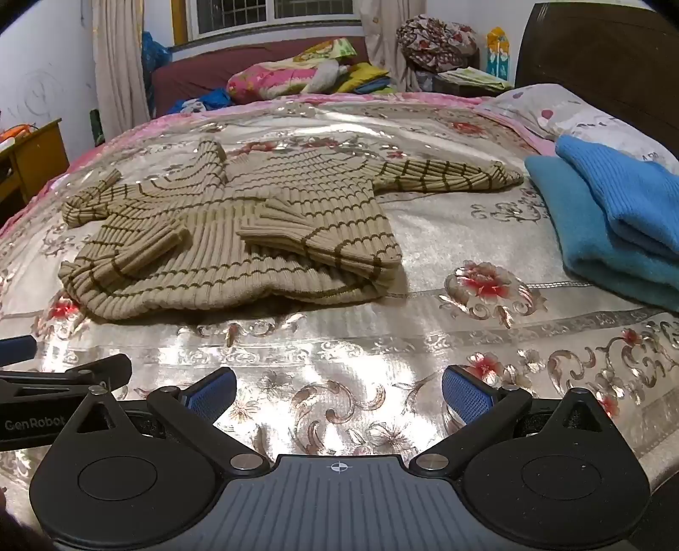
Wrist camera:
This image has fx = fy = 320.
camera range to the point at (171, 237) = 26 cm.
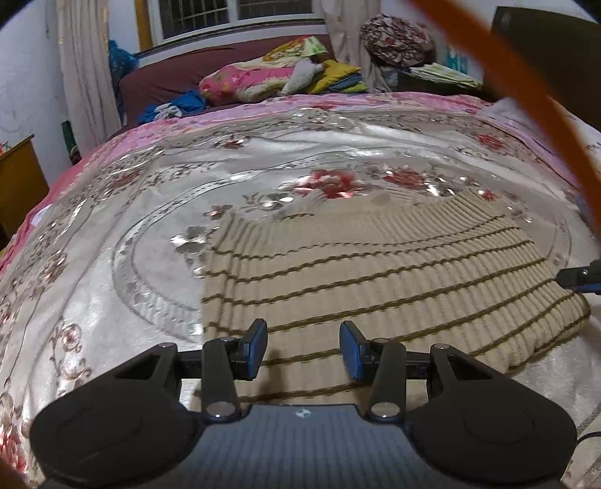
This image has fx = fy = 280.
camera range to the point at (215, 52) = 146 cm.
